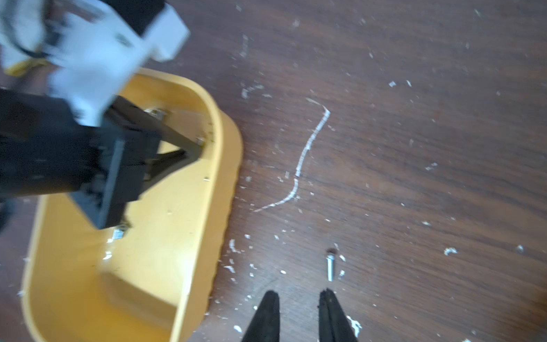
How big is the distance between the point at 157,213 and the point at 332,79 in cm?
23.1

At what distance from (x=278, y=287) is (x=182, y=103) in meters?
0.204

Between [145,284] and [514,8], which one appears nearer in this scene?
[514,8]

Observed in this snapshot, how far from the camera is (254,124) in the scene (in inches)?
9.73

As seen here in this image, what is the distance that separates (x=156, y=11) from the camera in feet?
0.514

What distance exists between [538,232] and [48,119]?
0.351m

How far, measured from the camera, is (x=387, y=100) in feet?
0.690

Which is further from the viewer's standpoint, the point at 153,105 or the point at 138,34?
the point at 153,105

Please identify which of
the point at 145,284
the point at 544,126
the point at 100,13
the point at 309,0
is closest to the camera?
the point at 100,13

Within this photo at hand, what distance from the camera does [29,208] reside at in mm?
331

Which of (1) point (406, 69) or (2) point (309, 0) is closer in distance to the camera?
(1) point (406, 69)

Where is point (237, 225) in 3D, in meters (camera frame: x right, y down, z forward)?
(-0.036, 0.053, 0.247)

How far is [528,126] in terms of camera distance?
177 millimetres

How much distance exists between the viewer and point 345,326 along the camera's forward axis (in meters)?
0.071

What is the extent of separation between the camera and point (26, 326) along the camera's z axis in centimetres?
32.5

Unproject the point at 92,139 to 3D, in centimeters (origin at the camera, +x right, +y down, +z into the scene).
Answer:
(-11.2, -1.8, 15.8)

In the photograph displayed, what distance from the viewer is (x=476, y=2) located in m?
0.193

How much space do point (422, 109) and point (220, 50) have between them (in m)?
0.213

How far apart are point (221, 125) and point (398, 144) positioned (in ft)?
0.514

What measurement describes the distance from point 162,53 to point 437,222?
0.811ft

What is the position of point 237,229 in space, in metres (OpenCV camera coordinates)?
(-0.036, 0.057, 0.247)

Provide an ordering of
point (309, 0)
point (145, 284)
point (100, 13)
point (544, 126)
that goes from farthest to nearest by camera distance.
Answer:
point (145, 284) > point (309, 0) > point (544, 126) > point (100, 13)

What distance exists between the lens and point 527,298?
0.564ft
